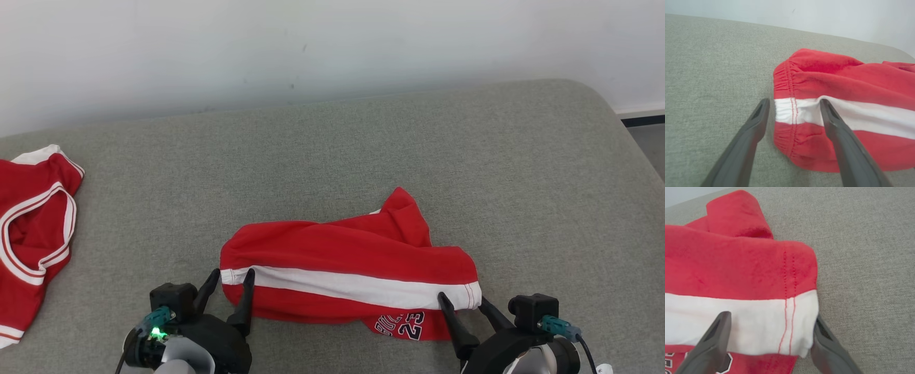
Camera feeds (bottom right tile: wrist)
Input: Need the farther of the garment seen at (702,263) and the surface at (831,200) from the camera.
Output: The surface at (831,200).
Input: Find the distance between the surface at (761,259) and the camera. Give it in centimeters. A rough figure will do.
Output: 13 cm.
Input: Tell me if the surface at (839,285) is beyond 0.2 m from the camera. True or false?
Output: False.
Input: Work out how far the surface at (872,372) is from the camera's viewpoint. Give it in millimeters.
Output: 108 mm.
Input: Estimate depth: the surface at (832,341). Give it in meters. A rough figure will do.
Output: 0.08 m.
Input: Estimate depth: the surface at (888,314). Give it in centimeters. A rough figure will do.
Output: 13 cm.
